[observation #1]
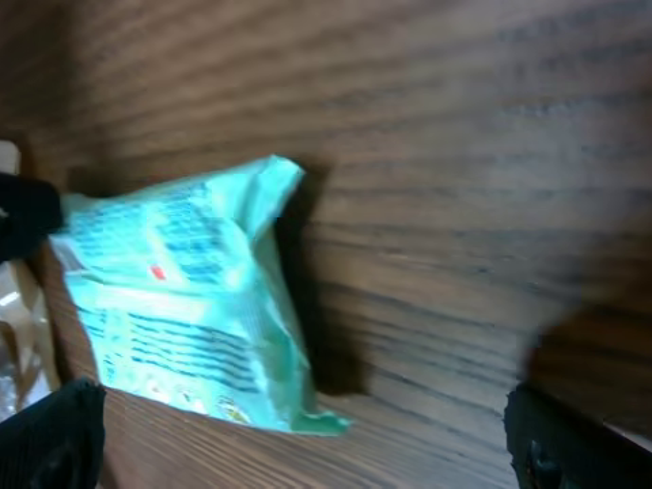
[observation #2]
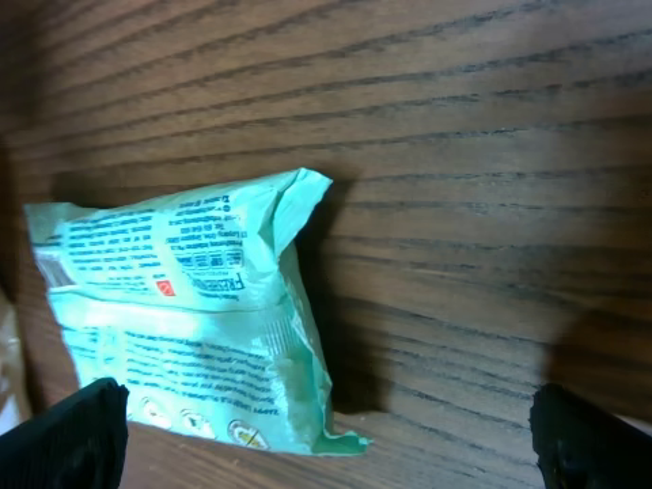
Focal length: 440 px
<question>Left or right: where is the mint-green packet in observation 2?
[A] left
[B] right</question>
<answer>[A] left</answer>
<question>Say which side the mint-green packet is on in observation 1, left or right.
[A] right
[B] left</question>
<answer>[B] left</answer>
